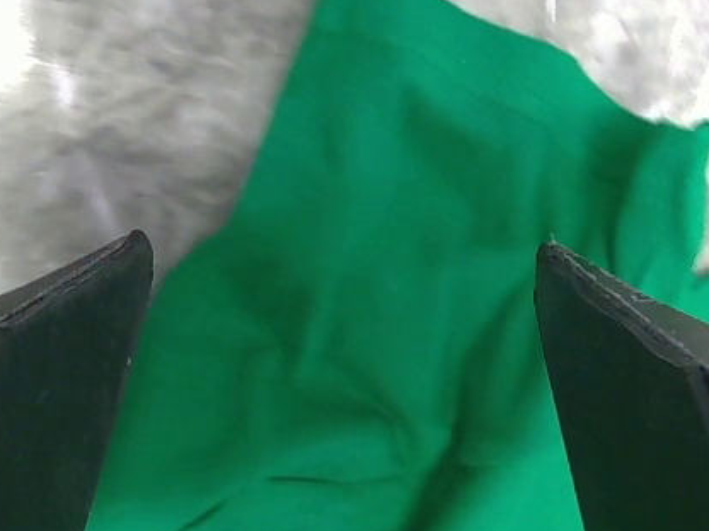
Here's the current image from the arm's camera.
From the fingertips, the distance to the green cloth seen at <338, 417> comes to 6.4 centimetres.
